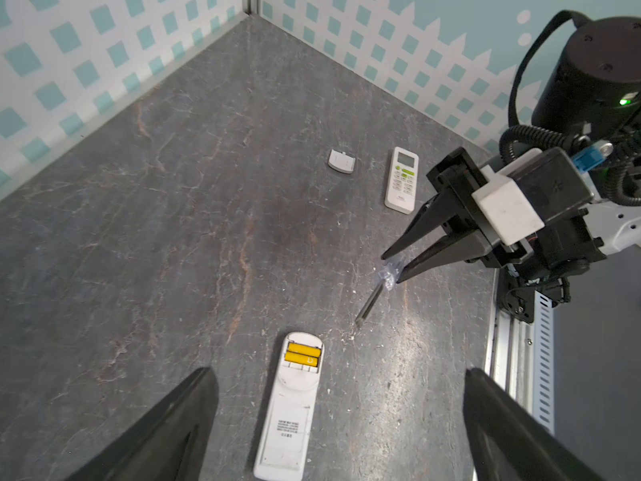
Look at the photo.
Question: Camera-wise, the spot at pixel (258, 91) or the spot at pixel (92, 382), which is closer?
Answer: The spot at pixel (92, 382) is the nearer one.

Question: Which is farther away in this picture, the spot at pixel (275, 389) or the spot at pixel (261, 44)?
Answer: The spot at pixel (261, 44) is more distant.

Question: Looking at this photo, what's the depth of the spot at pixel (494, 318)?
Answer: Its depth is about 0.455 m.

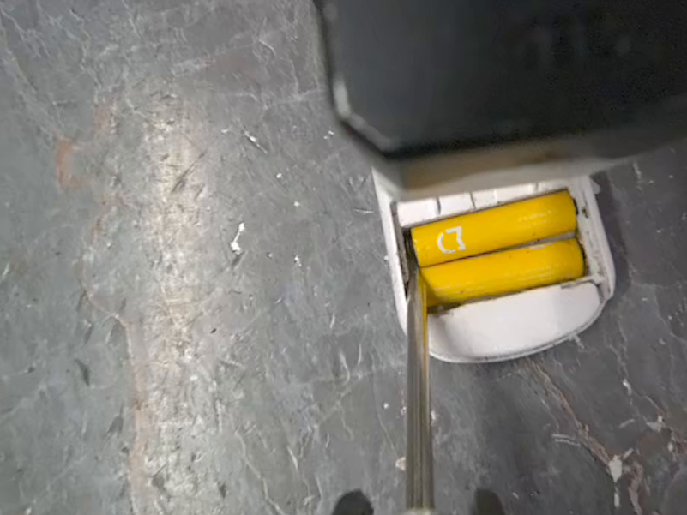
Question: Camera-wise, the spot at pixel (308, 234) or the spot at pixel (584, 306), which is closer?
Answer: The spot at pixel (584, 306) is the nearer one.

Question: Which is farther away in this picture, the spot at pixel (461, 204) or the spot at pixel (138, 188)?
Answer: The spot at pixel (138, 188) is more distant.

Question: Looking at this photo, what's the depth of the spot at pixel (450, 201)?
Answer: Its depth is about 0.149 m.

